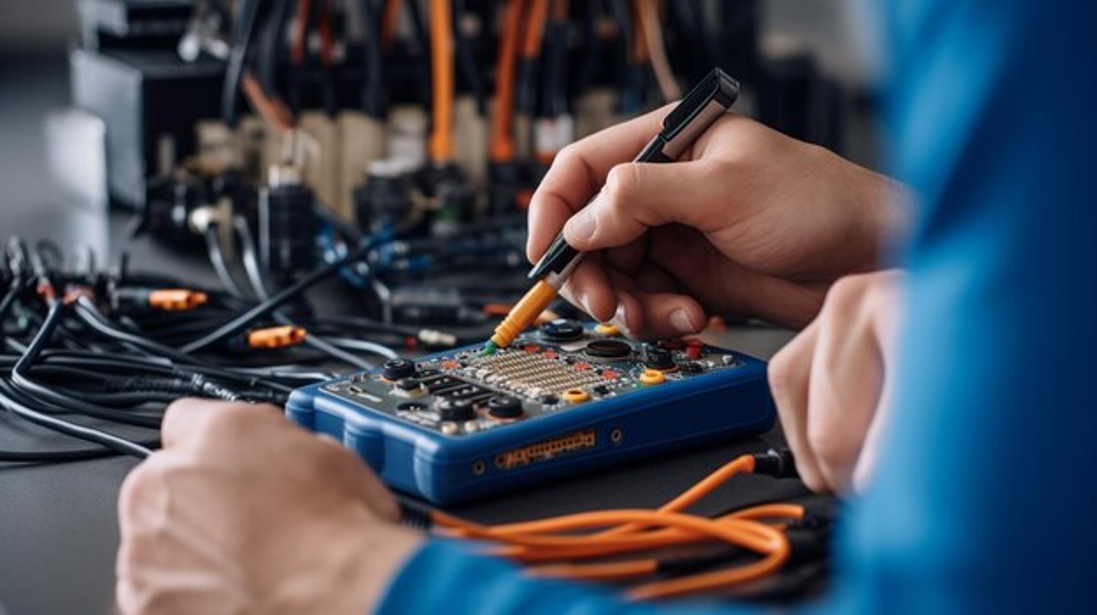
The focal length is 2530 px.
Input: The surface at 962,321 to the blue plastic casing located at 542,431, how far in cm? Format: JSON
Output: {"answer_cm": 28.2}
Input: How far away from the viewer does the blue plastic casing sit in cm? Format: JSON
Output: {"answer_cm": 89.4}
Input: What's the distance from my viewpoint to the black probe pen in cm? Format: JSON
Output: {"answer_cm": 102.3}
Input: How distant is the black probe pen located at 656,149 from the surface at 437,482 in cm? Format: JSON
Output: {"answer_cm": 21.2}
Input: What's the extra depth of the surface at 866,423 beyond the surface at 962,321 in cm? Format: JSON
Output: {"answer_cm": 19.7}
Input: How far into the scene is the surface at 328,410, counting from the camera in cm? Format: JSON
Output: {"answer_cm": 91.6}
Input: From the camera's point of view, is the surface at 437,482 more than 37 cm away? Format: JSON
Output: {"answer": true}
